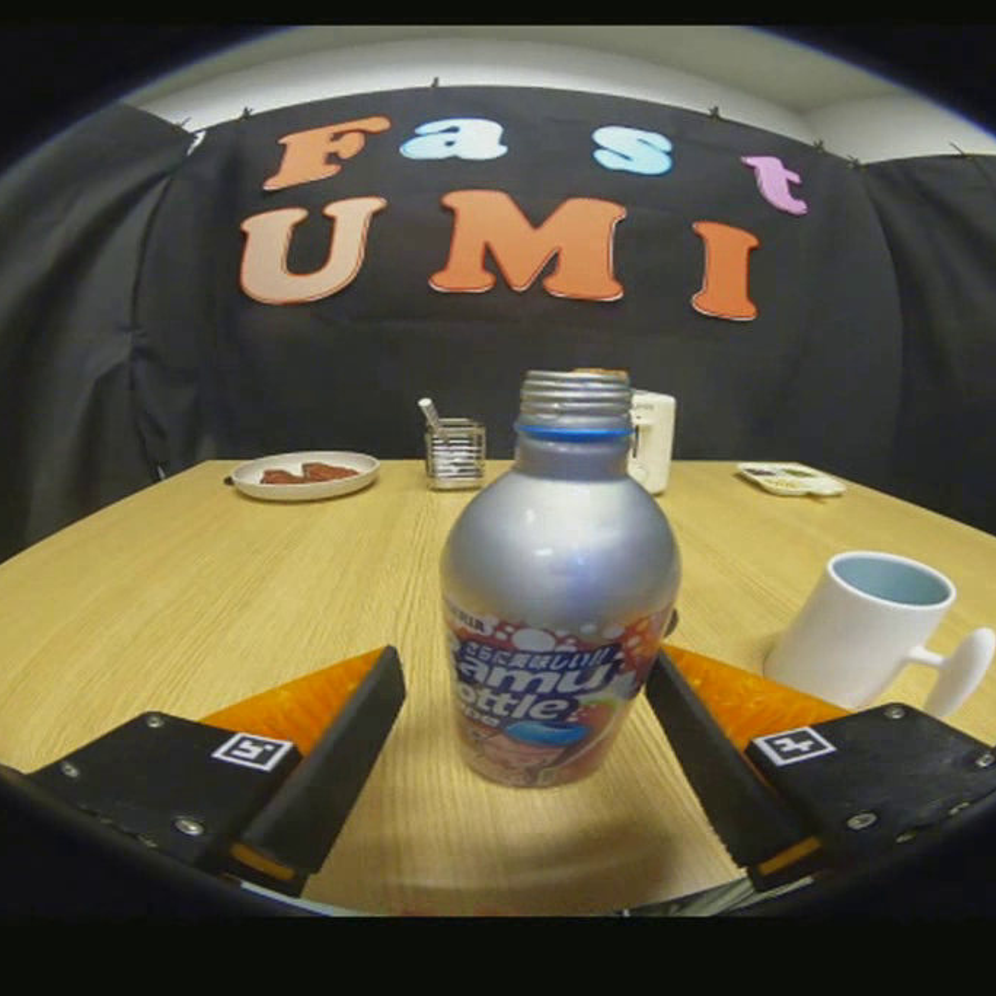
Give your best guess for how wide the silver bottle is. In mm, please. 57mm.
hey which is further back, the white mug or the silver bottle The white mug.
